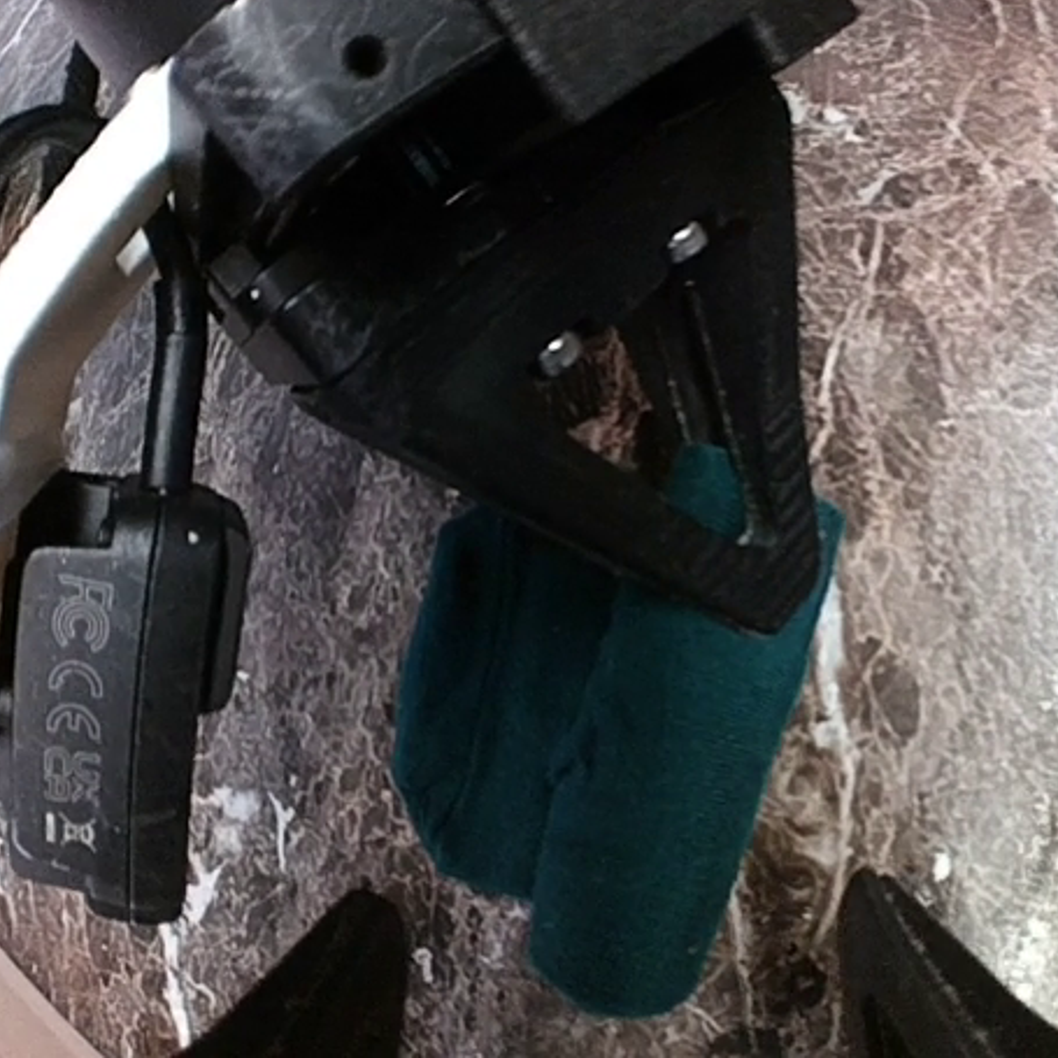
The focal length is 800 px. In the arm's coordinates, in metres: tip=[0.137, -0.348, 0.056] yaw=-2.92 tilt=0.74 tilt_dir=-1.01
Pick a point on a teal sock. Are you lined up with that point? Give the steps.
Teal sock: pixel (673, 745)
Going straight down, the gripper lands at: (659, 887)
Gap right in the image: about 0.003 m
Gap up in the image: about 0.021 m
Image right, in the arm's axes = (cos(yaw), sin(yaw)) = (cos(-2.92), sin(-2.92)) = (-0.976, -0.220)
Image up, in the arm's axes = (-sin(yaw), cos(yaw)) = (0.220, -0.976)
Move = gap right * image right + gap up * image up = 0.003 * (-0.976, -0.220) + 0.021 * (0.220, -0.976) = (0.002, -0.021) m
Target = tip + move = (0.137, -0.348) + (0.002, -0.021) = (0.139, -0.369) m
Length of the move = sqrt(0.002^2 + (-0.021)^2) = 0.021 m
Lined up (within 0.02 m)? 0.021 >= 0.02, so no
